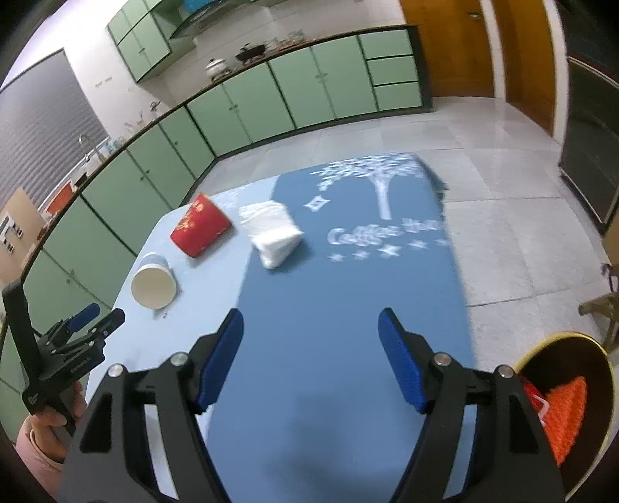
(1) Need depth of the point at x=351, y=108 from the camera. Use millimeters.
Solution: Close to 1657 millimeters.
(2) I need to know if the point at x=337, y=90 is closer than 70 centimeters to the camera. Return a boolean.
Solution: false
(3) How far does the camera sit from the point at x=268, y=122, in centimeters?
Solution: Its depth is about 186.2 centimeters.
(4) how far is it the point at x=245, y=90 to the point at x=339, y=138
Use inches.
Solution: Estimated: 37.0 inches.
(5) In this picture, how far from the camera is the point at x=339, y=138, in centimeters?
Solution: 160.4 centimeters from the camera.
